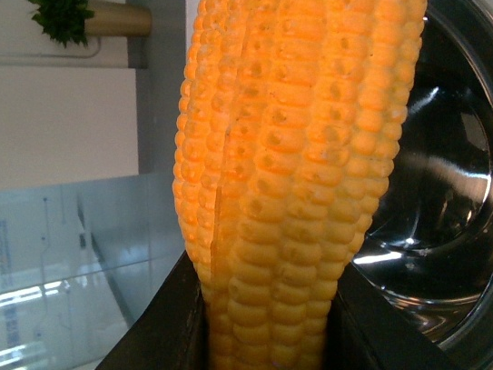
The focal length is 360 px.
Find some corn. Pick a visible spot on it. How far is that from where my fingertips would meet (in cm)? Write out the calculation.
Where the fingertips would meet: at (257, 237), depth ≈ 10.0 cm
Corn: at (304, 49), depth ≈ 6.2 cm
Ahead = object depth - fingertip depth = 6.2 - 10.0 = -3.8 cm
Right of the fingertips ≈ 0.5 cm
Down from the fingertips ≈ -4.1 cm
Straight-line distance = √(ahead² + right² + down²) = √((-3.8)² + 0.5² + (-4.1)²) = 5.6 cm
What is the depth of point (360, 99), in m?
0.063
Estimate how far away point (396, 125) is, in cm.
6.6
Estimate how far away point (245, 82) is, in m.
0.065
